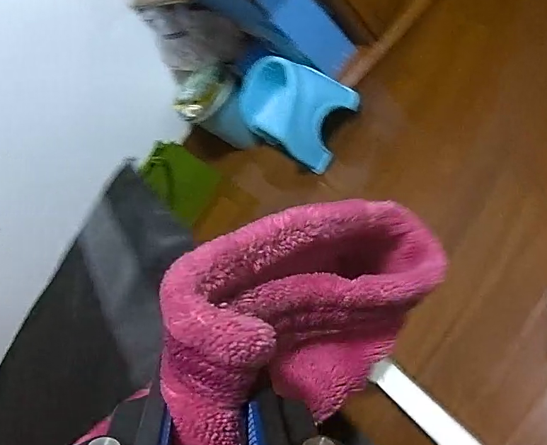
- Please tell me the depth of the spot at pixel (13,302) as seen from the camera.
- about 143.8 centimetres
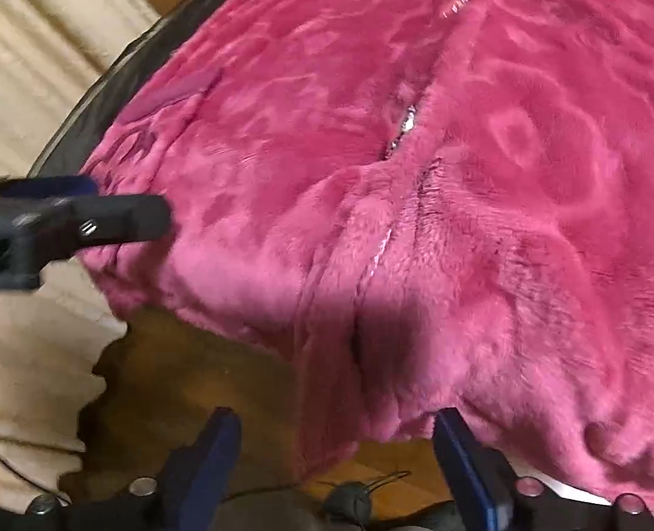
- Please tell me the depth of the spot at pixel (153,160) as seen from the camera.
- about 17.8 centimetres
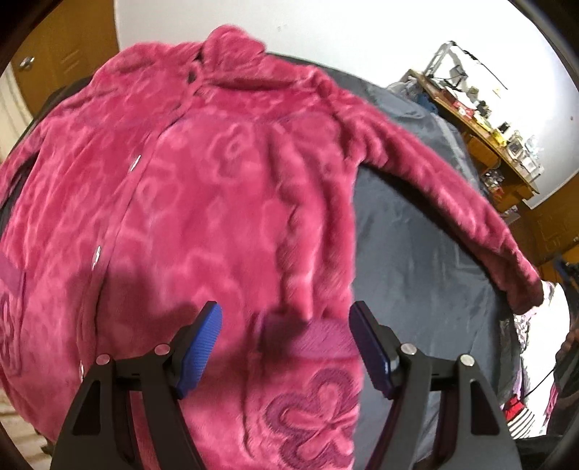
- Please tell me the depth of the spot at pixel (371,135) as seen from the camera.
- about 23.3 centimetres
